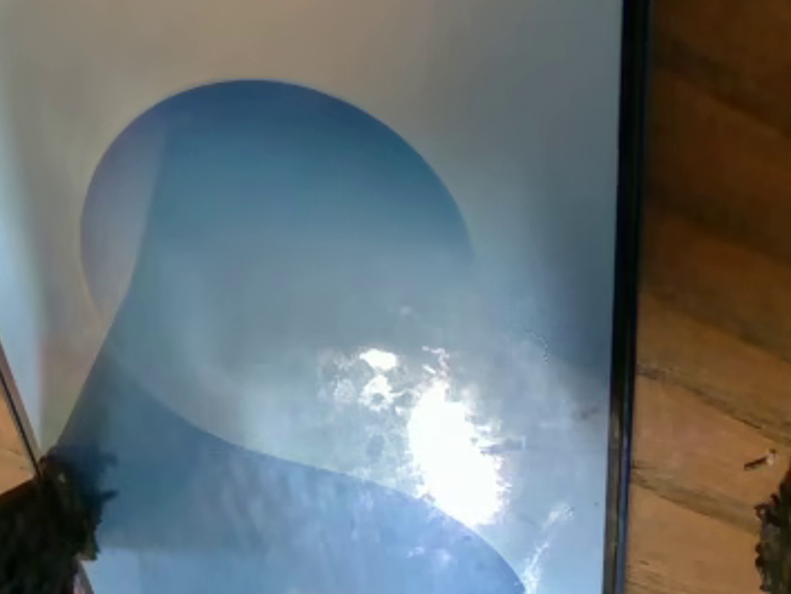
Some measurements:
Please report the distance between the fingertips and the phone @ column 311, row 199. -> approx. 0.05 m
